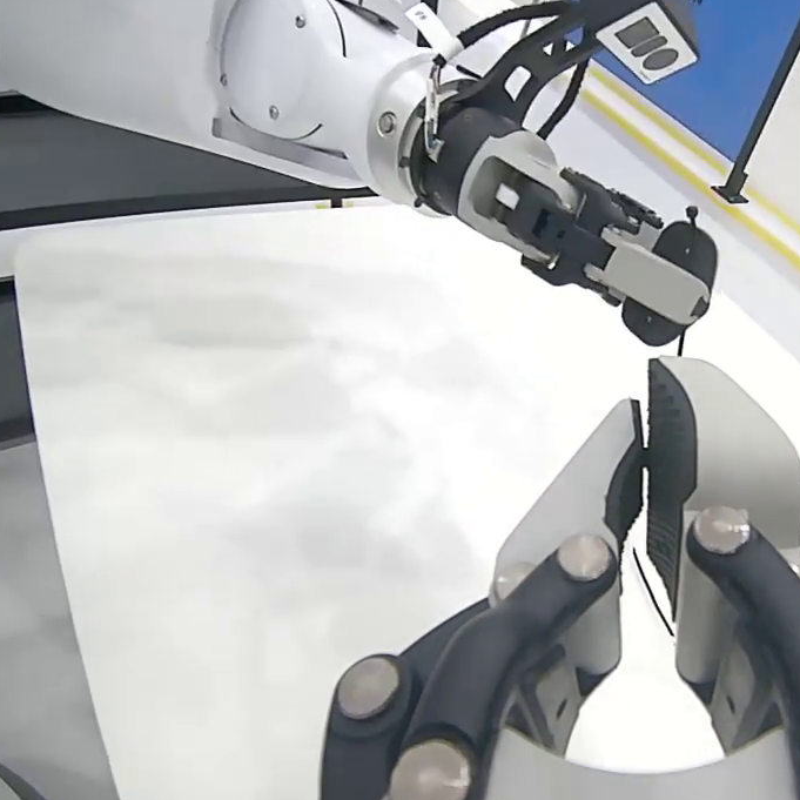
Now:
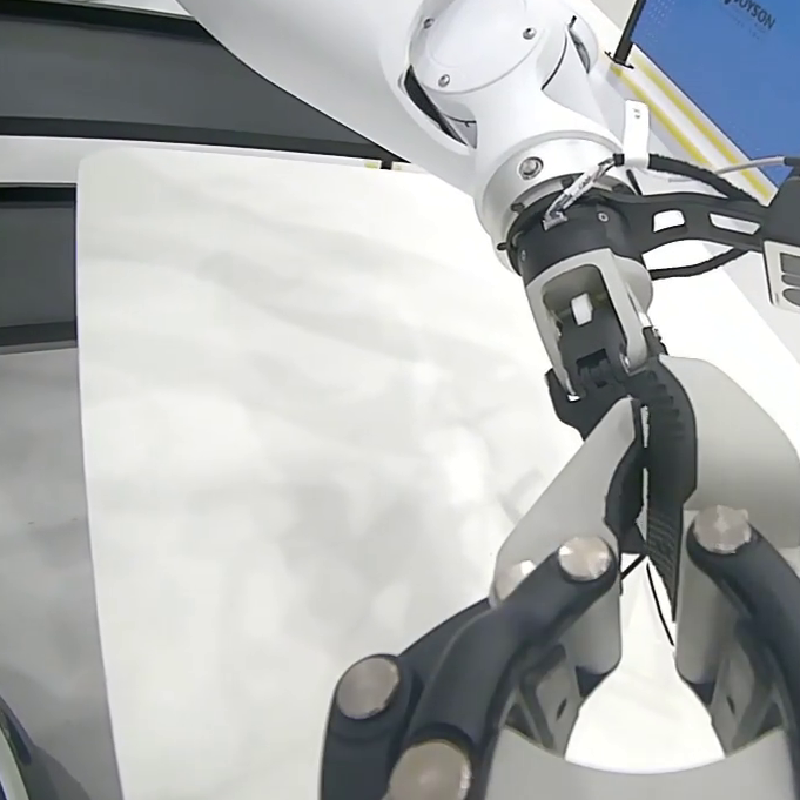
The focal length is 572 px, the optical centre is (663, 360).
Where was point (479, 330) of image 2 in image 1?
[441, 355]
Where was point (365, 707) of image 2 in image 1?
on the gripper
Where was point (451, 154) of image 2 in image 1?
moved
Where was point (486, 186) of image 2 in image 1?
moved
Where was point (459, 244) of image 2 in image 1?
[409, 272]
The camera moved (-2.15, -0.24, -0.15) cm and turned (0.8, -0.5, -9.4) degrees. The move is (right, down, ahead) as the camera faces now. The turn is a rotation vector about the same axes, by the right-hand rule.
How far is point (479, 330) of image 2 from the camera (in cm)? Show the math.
In image 1: (441, 355)
Lens distortion: small
Without the rotation = (441, 355) rotated by (-0.8, 0.5, 9.4) degrees = (450, 327)
Disparity in x = 450 - 479 = -29 px
Pixels from centre = 450 - 663 = -213 px
Depth = (focal length × move right - pixels from centre × move ahead) / disparity = (572 × (-2.15) - (-213) × (-0.15)) / (-29) = (-1229.8 - 31.95) / (-29) = -1261.75 / (-29) = 43.5 cm
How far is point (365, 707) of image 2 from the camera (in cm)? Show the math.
In image 1: it moves with the camera, so can't triangulate
Estimated depth ≈ 6.4 cm
